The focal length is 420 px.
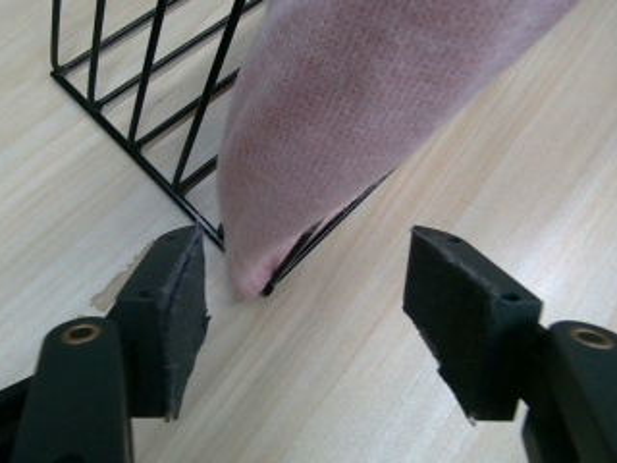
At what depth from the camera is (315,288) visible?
194mm

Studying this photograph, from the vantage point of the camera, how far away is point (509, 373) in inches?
3.15

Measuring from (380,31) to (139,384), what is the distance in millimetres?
77

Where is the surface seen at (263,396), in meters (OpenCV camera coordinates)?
(-0.019, 0.069, 0.174)

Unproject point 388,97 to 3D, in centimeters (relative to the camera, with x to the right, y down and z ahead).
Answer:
(1.6, -2.7, 8.7)

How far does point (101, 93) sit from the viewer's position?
0.212m

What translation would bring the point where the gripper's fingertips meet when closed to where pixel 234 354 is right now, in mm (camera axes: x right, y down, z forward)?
(-31, 45, 64)

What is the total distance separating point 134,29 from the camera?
0.228 meters

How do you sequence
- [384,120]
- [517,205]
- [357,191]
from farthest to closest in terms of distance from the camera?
[517,205]
[357,191]
[384,120]

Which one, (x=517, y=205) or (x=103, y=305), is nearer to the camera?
(x=103, y=305)

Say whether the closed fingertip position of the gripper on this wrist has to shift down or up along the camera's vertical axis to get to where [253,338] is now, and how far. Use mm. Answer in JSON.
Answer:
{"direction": "down", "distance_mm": 39}

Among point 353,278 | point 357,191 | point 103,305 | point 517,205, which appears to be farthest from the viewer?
point 517,205

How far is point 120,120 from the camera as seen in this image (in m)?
0.208

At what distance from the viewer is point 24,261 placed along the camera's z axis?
0.577 ft

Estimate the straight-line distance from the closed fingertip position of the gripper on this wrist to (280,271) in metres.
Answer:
0.069

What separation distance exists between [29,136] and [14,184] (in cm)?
2.7

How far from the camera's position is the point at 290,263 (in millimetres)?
189

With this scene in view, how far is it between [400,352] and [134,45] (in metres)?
0.212

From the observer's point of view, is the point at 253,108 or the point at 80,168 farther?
the point at 80,168

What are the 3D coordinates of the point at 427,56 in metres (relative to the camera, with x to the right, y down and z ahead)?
(0.022, -0.033, 0.080)

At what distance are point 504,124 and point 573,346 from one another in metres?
0.202

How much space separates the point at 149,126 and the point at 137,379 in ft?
0.556

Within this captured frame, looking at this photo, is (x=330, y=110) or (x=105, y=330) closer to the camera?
(x=105, y=330)

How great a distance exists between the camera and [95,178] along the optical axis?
0.638ft

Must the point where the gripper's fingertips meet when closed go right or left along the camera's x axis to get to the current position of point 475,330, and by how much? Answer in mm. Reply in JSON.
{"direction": "right", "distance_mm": 32}

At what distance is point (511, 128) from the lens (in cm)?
24.3

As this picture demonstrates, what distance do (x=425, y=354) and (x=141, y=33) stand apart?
8.85 inches
